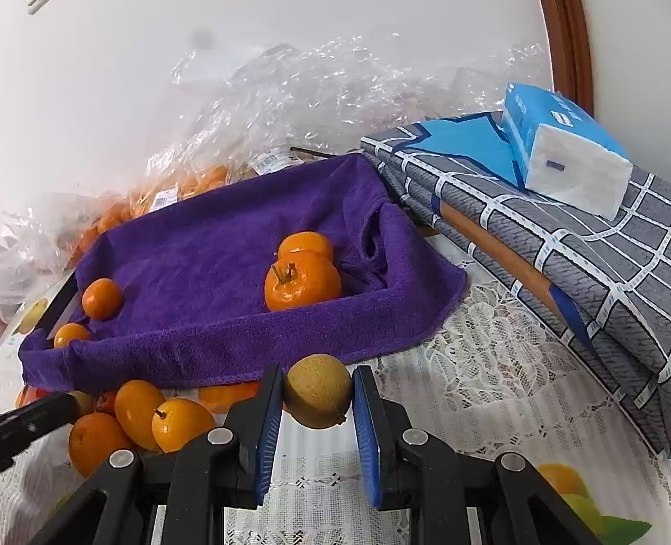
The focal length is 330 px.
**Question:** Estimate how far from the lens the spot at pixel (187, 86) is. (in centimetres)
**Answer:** Around 39.1 cm.

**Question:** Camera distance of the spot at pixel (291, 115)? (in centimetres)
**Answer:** 38.6 cm, roughly.

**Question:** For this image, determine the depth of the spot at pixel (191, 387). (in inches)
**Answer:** Depth: 6.7 in.

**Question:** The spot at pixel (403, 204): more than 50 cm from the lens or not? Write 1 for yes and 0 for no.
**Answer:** 0

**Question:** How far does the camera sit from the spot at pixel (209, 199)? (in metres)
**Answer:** 0.325 m or so.

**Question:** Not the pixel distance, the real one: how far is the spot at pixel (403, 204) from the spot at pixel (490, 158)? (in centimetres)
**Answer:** Roughly 9.0 cm in a straight line.

